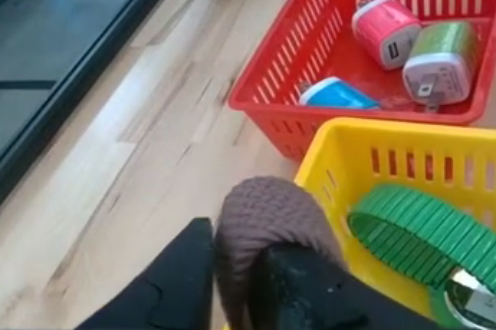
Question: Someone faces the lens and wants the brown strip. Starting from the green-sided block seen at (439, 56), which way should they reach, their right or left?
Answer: right

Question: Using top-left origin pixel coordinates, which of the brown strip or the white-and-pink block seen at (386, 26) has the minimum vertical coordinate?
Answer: the white-and-pink block

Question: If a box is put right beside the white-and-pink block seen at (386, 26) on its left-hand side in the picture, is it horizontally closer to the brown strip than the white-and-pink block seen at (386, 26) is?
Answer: yes

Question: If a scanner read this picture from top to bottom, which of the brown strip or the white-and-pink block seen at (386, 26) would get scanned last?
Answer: the brown strip

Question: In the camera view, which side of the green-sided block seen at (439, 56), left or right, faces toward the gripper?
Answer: left

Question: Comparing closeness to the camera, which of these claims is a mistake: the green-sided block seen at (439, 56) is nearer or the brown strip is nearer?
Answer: the green-sided block is nearer

